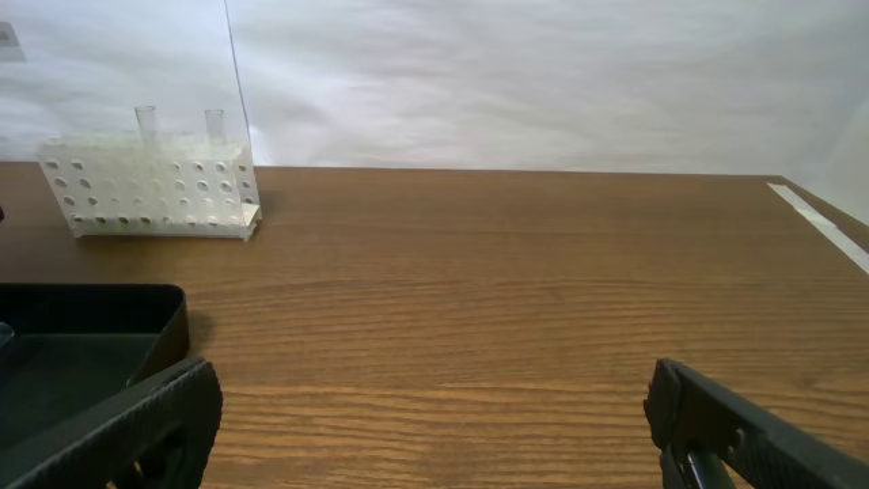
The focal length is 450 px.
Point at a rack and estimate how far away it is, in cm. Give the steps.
Pixel: (150, 190)
Opposite edges: (42, 170), (252, 174)
Span in pixels = √((252 − 42)² + (174 − 170)²) = 210 px
Real span ≈ 18.9 cm
Distance = focal length × real span / span in pixels = 450 × 18.9 / 210 = 40.5 cm
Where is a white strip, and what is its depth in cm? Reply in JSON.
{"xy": [822, 223], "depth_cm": 53.5}
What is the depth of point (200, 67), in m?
0.545
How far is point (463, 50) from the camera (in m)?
0.548
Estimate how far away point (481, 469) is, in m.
0.258
